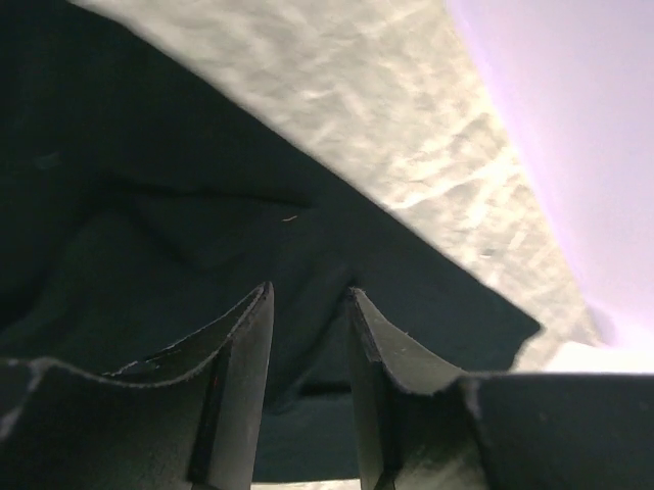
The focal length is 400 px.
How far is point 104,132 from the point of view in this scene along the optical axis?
0.200 meters

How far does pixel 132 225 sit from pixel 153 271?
0.034 metres

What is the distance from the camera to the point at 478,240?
1.444 ft

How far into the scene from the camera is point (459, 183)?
1.256 feet

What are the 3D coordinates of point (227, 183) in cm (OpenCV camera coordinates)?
(-6.1, -4.0, 24.9)

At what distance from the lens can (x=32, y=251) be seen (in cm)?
20.5

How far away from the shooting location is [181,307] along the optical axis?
266 millimetres

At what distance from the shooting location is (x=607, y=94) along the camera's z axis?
0.271 meters

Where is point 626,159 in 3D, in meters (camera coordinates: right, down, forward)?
(0.239, -0.070, 0.313)

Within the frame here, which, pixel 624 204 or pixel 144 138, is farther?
pixel 624 204

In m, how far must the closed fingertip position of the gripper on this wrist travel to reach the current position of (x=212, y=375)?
0.078

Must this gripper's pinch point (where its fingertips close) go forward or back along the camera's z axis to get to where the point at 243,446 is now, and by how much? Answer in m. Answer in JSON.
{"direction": "back", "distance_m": 0.049}

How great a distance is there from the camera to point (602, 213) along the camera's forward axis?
1.335 feet

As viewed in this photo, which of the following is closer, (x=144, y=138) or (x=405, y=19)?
(x=144, y=138)

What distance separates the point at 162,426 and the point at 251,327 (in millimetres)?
52

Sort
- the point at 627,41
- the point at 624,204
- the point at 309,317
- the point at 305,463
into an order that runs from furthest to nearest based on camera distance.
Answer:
the point at 305,463, the point at 624,204, the point at 309,317, the point at 627,41

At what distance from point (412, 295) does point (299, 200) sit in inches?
7.13

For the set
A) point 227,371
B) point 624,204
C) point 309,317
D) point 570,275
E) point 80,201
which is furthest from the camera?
point 570,275

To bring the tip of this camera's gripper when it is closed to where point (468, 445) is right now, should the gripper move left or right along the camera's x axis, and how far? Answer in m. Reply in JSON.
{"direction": "right", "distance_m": 0.018}

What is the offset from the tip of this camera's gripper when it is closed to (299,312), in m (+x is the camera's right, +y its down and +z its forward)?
(-0.015, 0.036, 0.180)

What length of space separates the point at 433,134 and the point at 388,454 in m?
0.315

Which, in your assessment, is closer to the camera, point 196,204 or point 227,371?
point 227,371

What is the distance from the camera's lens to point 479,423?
3.1 cm

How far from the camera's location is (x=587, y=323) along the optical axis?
2.476 ft

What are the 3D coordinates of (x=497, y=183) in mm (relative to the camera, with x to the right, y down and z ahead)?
(179, -67, 416)

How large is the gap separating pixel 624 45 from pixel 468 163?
15.7 centimetres

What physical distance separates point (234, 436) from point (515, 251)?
482 mm
